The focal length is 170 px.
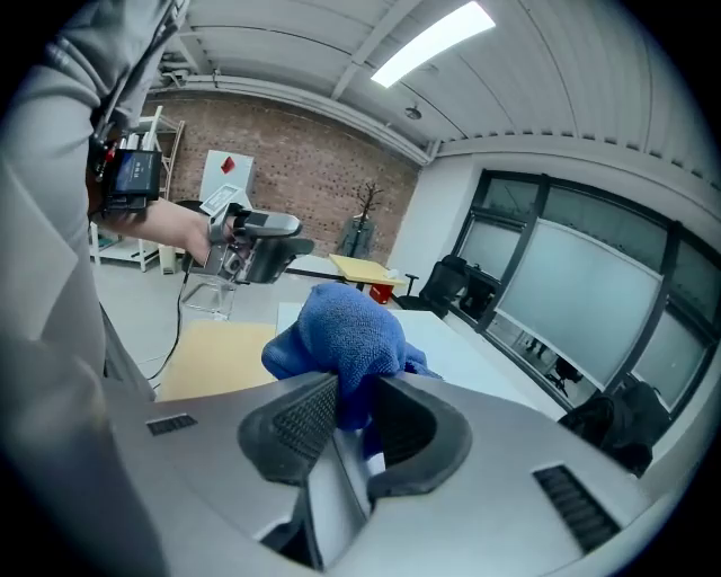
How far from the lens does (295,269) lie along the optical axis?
2762 millimetres

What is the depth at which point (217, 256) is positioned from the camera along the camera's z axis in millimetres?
209

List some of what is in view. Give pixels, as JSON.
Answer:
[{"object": "soft blue cloth", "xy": [337, 337]}]

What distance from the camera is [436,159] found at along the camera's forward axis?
7.991 ft

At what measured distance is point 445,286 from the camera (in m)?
2.004

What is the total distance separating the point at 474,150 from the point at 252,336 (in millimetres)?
3130

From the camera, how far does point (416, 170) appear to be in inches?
109.14

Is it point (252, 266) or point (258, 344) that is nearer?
point (252, 266)

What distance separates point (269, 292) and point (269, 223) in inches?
82.10

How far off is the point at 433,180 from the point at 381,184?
90.5 centimetres

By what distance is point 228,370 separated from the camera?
33.2 centimetres

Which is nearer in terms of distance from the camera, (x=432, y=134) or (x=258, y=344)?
(x=258, y=344)

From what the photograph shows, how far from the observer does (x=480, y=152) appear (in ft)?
5.619

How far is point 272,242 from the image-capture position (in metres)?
0.247

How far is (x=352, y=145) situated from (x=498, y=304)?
3105 millimetres

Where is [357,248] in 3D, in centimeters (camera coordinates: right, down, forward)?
(2.4, -64.5, 281.8)

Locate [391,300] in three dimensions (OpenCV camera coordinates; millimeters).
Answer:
(662, 253, 3160)

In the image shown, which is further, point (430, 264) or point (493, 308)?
point (430, 264)
